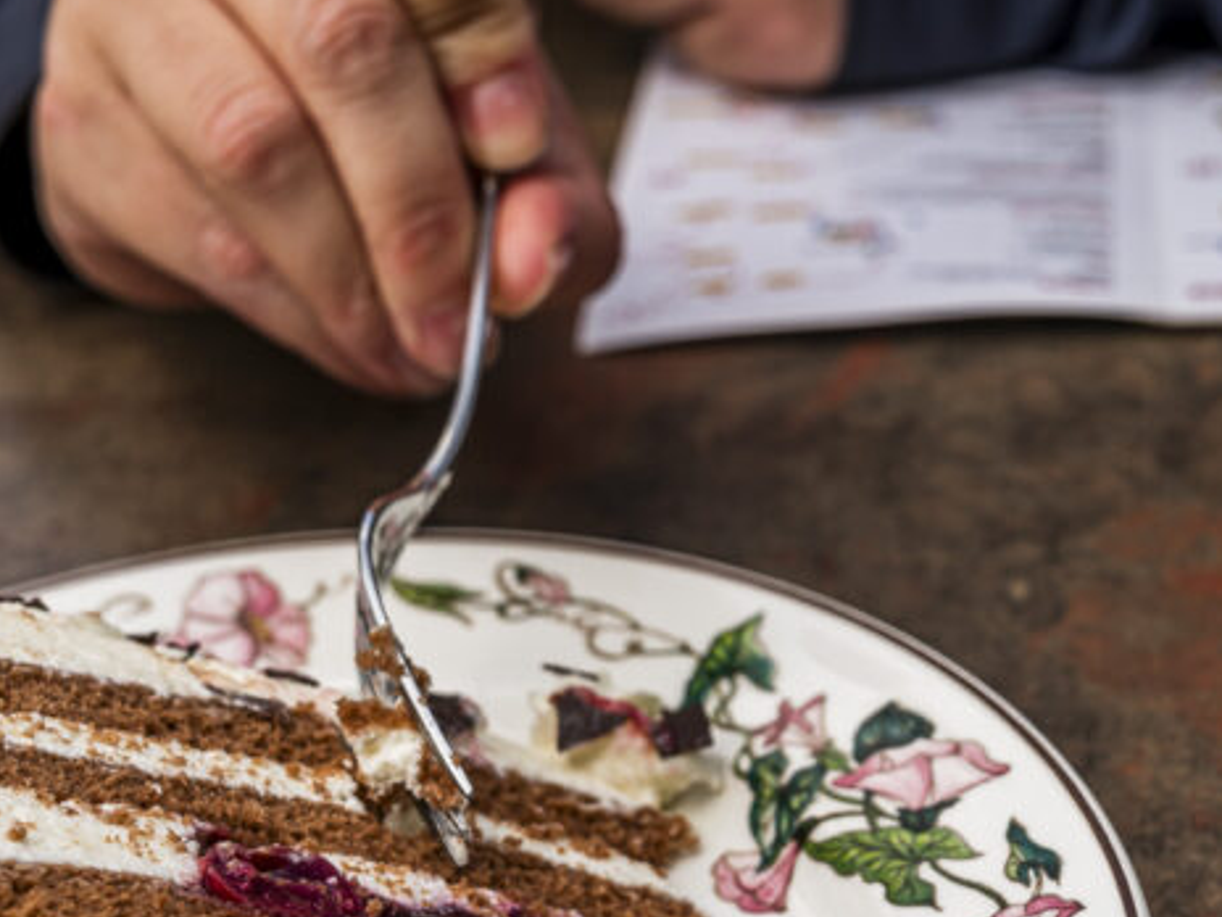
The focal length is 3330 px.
What is the Euclidean distance between the spot at <1117, 512> and the metal fork located at <393, 541> (inches)? Roughly is fine. Digits only.
5

Where along the depth axis is the spot at <1117, 512>, counting from the camera (inches)? Roughly is fine. Digits only.
21

Which object lies further away from the lens, the metal fork or the spot at <1096, 109>?
spot at <1096, 109>

Give me the range from the camera to the spot at <1073, 283>. I need it in inches. Roughly is fine. Digits only.
23

Taking depth into account, what's the distance between the spot at <27, 467> and the spot at <1073, 283> (inches)? Roughly is fine. Digits only.
7

Estimate depth: the spot at <27, 467>. I need it in inches. Roughly is fine. Digits only.
22

